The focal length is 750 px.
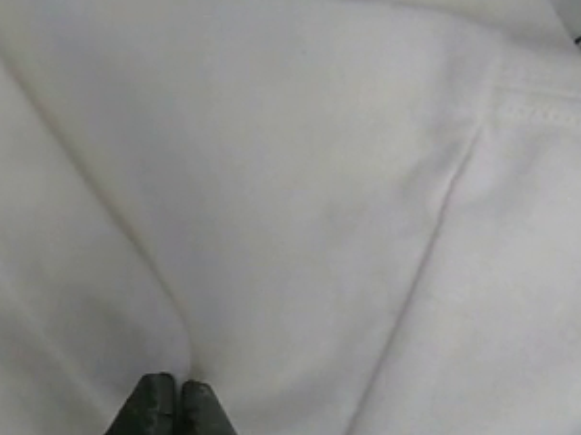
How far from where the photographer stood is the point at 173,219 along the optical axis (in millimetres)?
150

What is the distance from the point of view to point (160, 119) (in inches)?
5.90

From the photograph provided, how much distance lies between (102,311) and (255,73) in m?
0.056

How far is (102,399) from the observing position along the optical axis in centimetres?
14.8

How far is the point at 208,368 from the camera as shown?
0.150 meters

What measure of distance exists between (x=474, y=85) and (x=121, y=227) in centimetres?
7.3

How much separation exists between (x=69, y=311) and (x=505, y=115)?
0.093 meters

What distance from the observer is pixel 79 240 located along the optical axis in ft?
0.484

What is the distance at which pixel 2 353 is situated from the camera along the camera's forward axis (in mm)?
147

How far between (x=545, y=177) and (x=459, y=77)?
0.085 ft

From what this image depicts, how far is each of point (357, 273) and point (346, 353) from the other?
0.054 ft

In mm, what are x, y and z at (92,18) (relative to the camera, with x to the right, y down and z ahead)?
(-39, -39, 149)

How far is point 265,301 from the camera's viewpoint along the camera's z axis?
5.94 inches

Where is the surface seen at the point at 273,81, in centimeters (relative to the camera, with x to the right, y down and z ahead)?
(-0.4, -2.6, 15.0)

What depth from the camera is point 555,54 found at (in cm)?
15.1

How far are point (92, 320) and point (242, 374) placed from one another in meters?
0.032

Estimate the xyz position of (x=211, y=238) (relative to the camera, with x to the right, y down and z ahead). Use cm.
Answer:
(-1.6, 0.4, 15.0)

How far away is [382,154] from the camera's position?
151 mm
